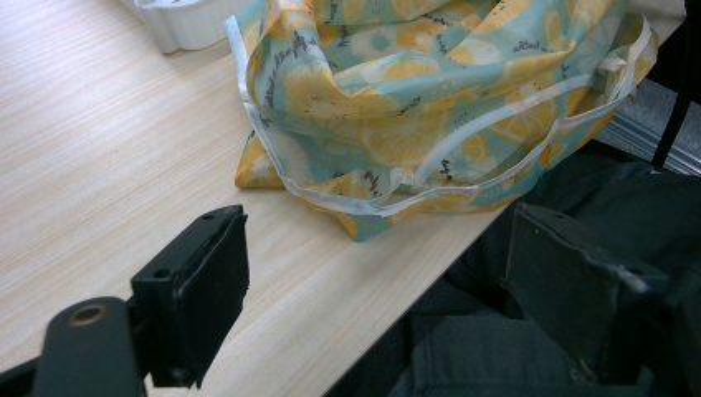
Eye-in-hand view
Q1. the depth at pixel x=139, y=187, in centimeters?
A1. 20.2 centimeters

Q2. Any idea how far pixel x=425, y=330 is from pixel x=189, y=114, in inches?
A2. 7.9 inches

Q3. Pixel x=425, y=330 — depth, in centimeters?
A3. 21.0 centimeters

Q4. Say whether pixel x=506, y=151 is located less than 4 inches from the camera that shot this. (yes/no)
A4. No

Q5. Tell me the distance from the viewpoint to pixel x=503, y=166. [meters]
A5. 0.200 meters

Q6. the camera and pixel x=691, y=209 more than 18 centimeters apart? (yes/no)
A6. Yes

